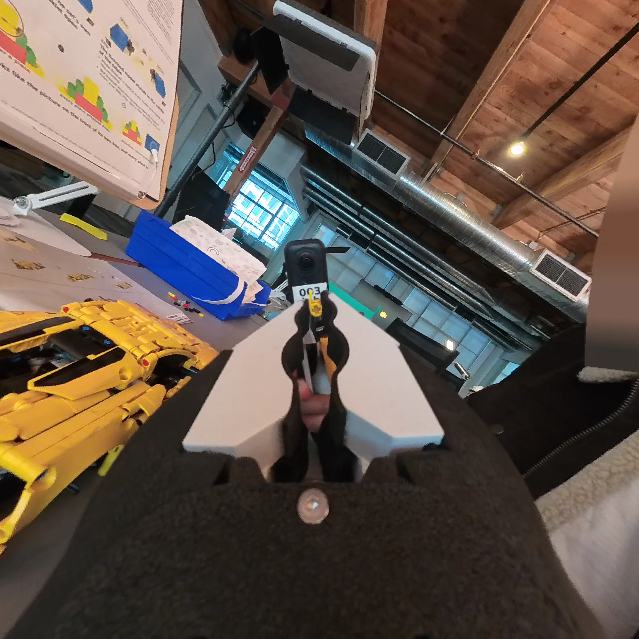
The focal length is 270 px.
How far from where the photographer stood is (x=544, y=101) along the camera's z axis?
2.401m

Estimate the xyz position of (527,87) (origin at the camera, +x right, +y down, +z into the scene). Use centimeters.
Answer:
(185.1, -206.5, 238.8)

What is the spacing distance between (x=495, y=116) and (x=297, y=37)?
10.729 feet

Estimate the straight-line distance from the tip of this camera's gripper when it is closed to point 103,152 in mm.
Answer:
431

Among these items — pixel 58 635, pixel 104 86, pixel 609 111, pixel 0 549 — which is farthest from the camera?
pixel 609 111

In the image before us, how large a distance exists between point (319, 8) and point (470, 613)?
14.816ft

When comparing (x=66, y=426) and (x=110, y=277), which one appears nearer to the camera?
(x=66, y=426)

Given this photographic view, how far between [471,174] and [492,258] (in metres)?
1.198

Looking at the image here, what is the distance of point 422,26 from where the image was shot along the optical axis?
247.8cm

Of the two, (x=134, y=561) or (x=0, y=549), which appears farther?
(x=0, y=549)

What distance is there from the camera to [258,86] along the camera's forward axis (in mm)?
4102

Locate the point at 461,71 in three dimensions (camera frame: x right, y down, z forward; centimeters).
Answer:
(138.7, -241.9, 261.4)

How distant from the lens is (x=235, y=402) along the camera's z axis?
0.244ft

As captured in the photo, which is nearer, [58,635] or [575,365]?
[58,635]

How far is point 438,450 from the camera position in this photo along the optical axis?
2.50 inches

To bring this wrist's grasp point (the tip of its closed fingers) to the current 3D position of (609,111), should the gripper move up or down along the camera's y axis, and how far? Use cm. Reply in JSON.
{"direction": "up", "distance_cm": 169.6}

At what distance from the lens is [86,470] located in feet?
0.543

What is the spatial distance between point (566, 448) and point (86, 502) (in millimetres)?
379

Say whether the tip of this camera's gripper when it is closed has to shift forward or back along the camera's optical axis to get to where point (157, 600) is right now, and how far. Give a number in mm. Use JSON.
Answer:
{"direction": "back", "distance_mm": 113}

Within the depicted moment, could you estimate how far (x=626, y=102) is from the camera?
82.17 inches

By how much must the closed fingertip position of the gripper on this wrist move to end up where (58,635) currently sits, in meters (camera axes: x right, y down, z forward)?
(-0.036, 0.058, -0.115)

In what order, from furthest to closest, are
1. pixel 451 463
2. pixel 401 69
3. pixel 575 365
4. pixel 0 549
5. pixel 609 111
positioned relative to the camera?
pixel 401 69 → pixel 609 111 → pixel 575 365 → pixel 0 549 → pixel 451 463

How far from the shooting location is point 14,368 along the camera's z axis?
0.150m

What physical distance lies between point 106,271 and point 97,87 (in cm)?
24.9

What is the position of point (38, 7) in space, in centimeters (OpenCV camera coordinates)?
(-29.3, -32.5, 28.0)

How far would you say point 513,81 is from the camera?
2.420 metres

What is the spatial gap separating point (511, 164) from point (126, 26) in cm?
404.4
